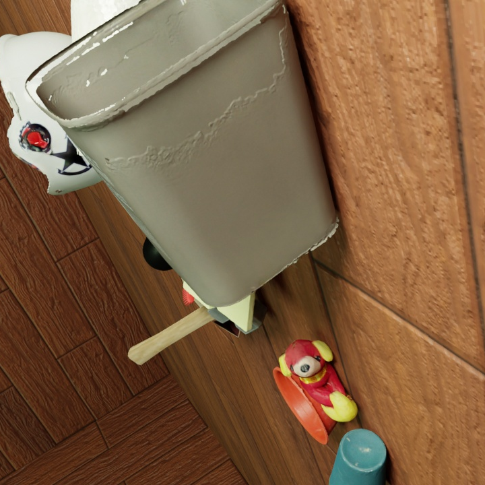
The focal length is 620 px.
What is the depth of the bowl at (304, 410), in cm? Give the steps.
Edge pixels: (272, 370), (328, 435)
True size ≈ 12.8 cm
Size in the image = √((328 − 272)² + (435 − 370)²) = 86 px
Distance = focal length × true size / size in the image = 620 × 12.8 / 86 = 92.3 cm
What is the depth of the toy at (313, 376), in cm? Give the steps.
Edge pixels: (287, 348), (357, 414)
True size ≈ 12.8 cm
Size in the image = √((357 − 287)² + (414 − 348)²) = 96 px
Distance = focal length × true size / size in the image = 620 × 12.8 / 96 = 82.7 cm
